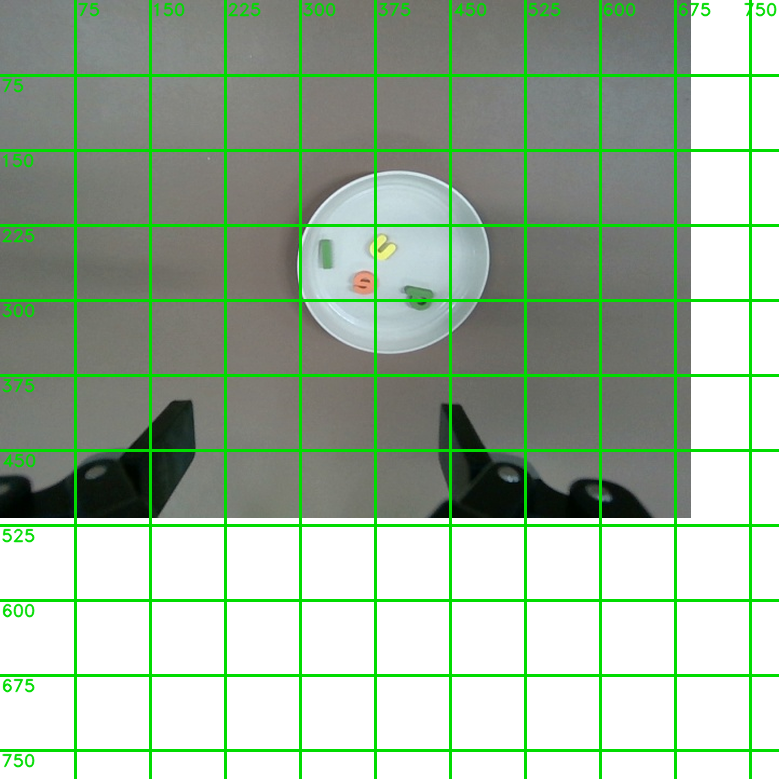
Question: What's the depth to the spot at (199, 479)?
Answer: 53.3 cm.

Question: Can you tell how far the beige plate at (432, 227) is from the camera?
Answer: About 43.7 cm.

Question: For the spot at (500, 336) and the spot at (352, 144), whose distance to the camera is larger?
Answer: The spot at (500, 336) is further away.

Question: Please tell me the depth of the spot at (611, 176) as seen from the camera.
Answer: It's 43.3 cm away.

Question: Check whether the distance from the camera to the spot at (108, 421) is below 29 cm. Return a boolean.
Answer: false

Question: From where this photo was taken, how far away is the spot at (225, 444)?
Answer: Looks like 51.8 cm.

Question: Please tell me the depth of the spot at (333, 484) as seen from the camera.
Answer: The camera is 54.2 cm from the spot at (333, 484).

